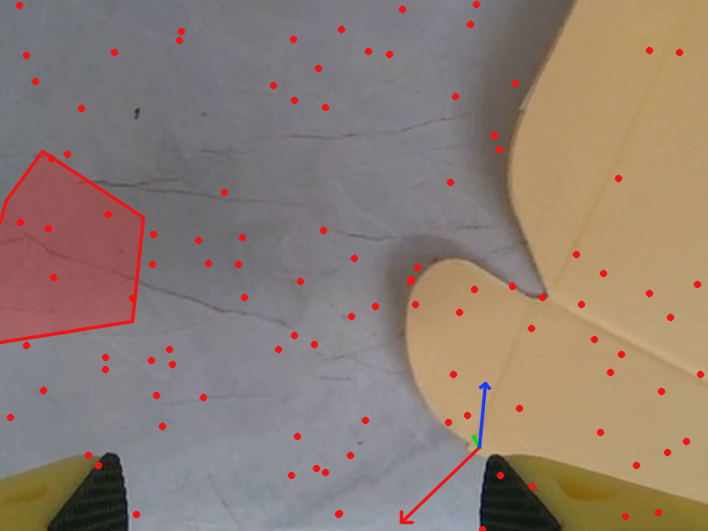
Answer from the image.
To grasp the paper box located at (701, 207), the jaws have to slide right.
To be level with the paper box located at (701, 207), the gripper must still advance 0.091 m.
